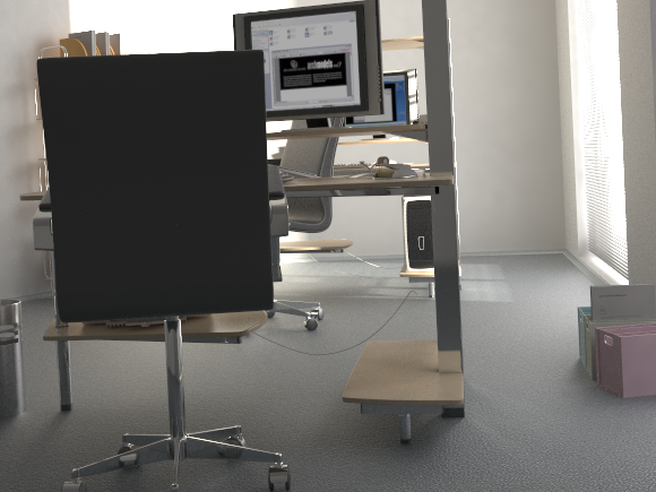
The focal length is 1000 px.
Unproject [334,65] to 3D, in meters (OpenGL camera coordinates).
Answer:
(0.02, 0.60, -3.27)

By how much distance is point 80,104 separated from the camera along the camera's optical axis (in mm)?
2144

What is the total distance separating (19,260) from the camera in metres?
6.25

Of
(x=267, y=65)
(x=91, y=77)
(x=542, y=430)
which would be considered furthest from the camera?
(x=267, y=65)

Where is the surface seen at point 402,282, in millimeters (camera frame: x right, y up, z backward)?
(462, -224, -6307)

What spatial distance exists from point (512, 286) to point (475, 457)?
129 inches

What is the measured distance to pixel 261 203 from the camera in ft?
7.43

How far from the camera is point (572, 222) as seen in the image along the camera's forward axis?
23.0 feet

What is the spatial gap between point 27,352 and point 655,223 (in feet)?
9.02

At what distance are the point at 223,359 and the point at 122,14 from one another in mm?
3626

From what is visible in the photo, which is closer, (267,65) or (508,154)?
(267,65)

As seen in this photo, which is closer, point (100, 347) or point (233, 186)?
point (233, 186)

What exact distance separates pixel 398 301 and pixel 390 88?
135 cm

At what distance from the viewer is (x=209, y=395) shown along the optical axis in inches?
138

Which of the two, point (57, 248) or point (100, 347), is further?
point (100, 347)

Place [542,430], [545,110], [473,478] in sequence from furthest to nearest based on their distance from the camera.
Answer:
1. [545,110]
2. [542,430]
3. [473,478]

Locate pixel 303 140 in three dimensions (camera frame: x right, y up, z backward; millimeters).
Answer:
(-121, 523, -4963)

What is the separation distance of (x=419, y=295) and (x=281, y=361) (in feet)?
5.89

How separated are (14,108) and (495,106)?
138 inches

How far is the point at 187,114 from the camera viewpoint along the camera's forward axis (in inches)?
85.9

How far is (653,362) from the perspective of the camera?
3222 millimetres

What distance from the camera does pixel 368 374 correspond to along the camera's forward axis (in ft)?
10.1

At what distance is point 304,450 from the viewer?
9.19 ft
